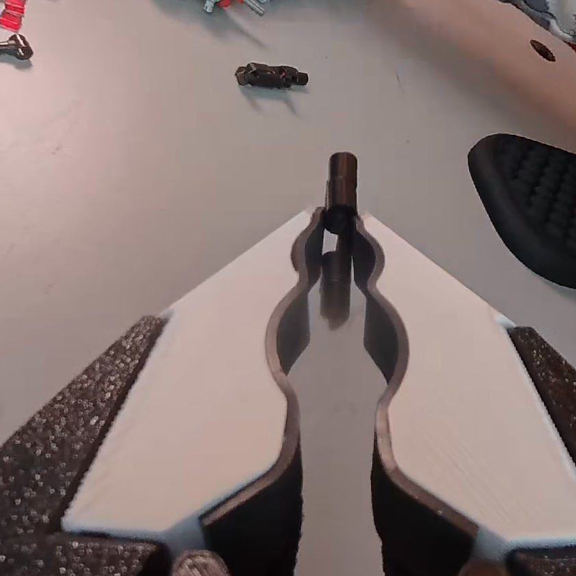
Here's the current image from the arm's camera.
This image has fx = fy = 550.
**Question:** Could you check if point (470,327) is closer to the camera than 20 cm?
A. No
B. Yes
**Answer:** B

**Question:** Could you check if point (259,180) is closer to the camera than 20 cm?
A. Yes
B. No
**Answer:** B

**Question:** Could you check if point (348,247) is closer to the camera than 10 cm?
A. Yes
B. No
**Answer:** B

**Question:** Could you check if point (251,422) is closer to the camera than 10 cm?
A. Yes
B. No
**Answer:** A

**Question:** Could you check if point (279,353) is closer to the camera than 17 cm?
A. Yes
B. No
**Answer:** A

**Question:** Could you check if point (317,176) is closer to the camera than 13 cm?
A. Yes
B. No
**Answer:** B

